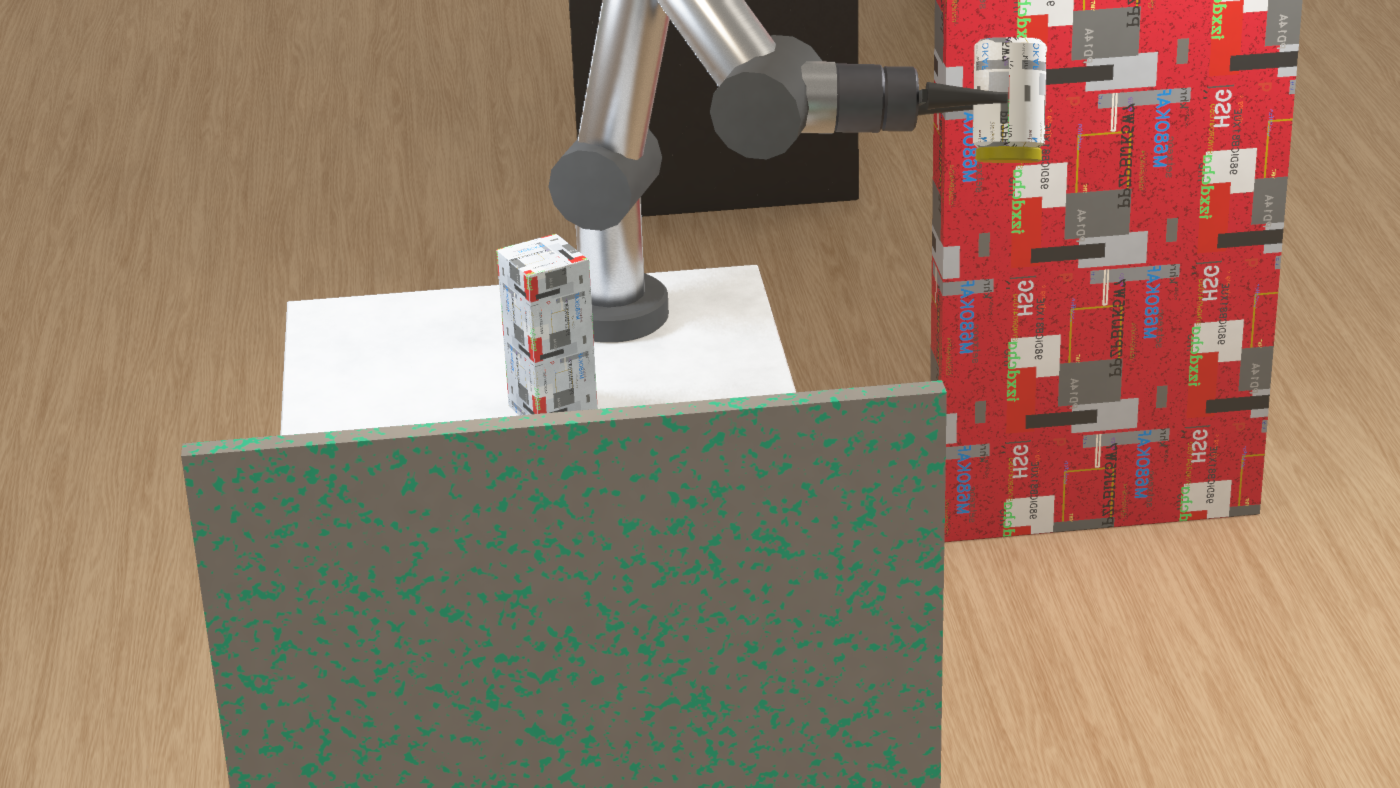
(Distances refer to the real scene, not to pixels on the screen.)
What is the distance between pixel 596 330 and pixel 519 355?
8.18 inches

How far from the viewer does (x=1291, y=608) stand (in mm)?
4019

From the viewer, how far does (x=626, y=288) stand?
3137 millimetres

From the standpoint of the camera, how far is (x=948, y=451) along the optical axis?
4.13 metres

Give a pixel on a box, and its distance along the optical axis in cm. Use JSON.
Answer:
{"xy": [547, 327], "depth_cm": 289.6}

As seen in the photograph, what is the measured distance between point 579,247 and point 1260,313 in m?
1.38

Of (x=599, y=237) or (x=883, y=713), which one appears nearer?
(x=883, y=713)

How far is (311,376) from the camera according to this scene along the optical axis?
3089mm

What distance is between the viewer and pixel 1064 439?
4.14 meters

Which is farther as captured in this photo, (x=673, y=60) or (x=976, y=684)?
(x=673, y=60)

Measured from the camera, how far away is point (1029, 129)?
112.98 inches

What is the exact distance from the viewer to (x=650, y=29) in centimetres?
296.3

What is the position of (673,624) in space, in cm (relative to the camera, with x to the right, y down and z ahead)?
(-2.2, 19.1, 218.9)

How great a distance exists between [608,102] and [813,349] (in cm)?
183.3

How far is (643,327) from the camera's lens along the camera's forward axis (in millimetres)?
3138

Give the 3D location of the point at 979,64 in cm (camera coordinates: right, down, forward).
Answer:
(30.5, -35.9, 288.4)

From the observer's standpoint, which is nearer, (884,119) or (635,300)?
(884,119)

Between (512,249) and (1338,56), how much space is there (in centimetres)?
350.0
